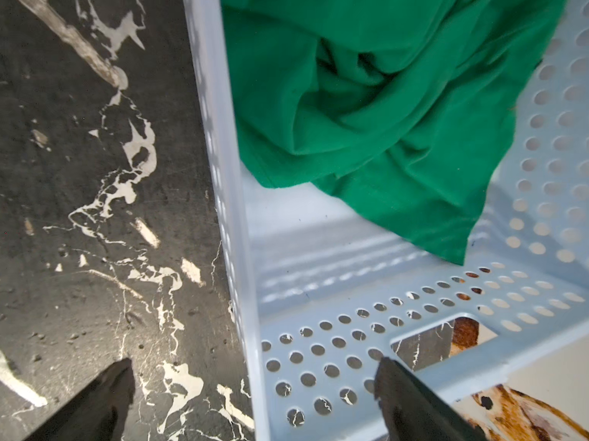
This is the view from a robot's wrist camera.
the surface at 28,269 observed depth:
12 centimeters
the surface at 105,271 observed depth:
13 centimeters
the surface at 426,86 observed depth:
17 centimeters
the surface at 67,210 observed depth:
12 centimeters
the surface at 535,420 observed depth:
30 centimeters
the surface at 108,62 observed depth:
11 centimeters
